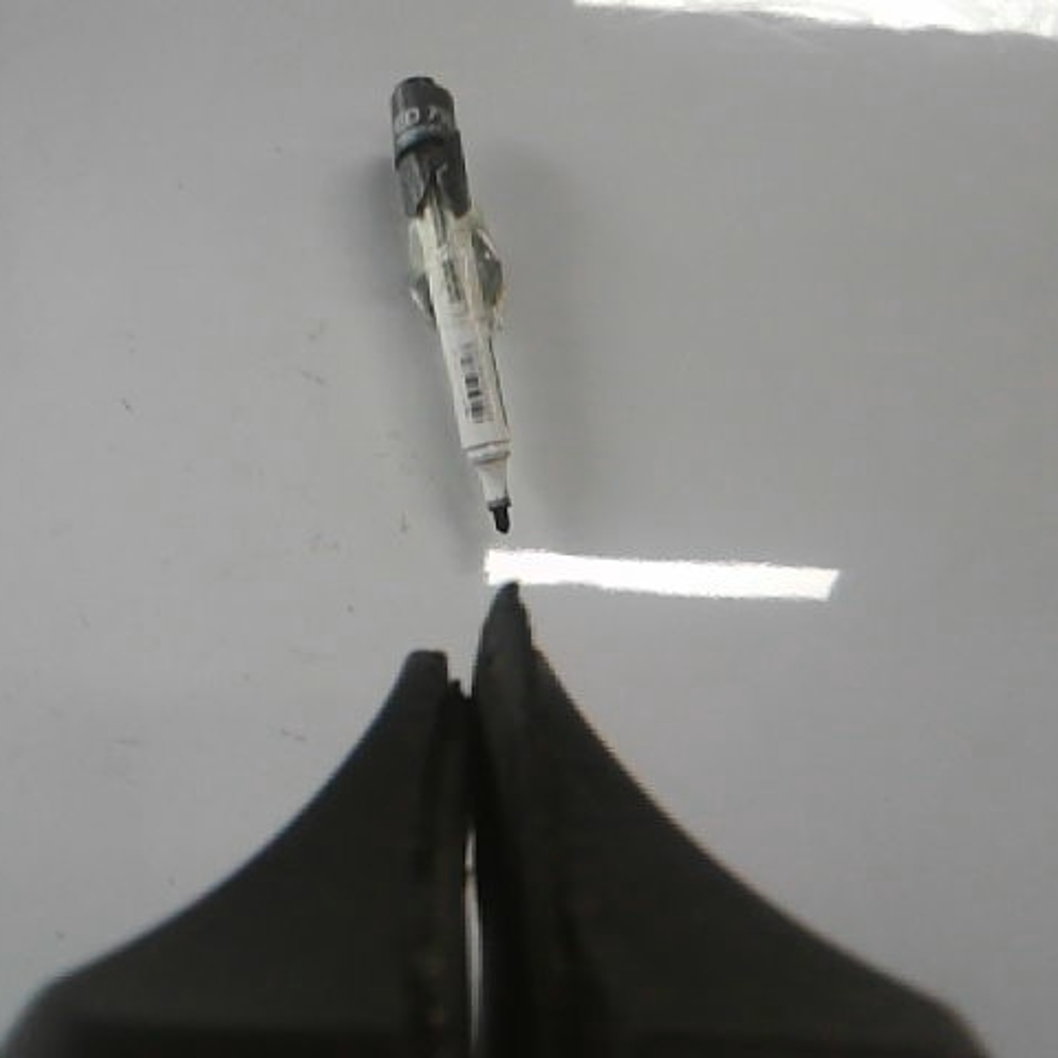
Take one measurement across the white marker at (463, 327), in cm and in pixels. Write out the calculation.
Real span ~ 12.9 cm
Edges: (430, 80), (487, 506)
Span in pixels = sqrt((487 - 430)**2 + (506 - 80)**2) = 430 px
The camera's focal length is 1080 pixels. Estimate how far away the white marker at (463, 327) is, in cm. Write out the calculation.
Distance = focal length * real span / span in pixels = 1080 * 12.9 / 430 = 32.4 cm
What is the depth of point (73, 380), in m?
0.336
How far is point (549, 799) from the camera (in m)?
0.087
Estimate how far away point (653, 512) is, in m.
0.342
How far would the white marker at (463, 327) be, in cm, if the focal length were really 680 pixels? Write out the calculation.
Distance = focal length * real span / span in pixels = 680 * 12.9 / 430 = 20.4 cm
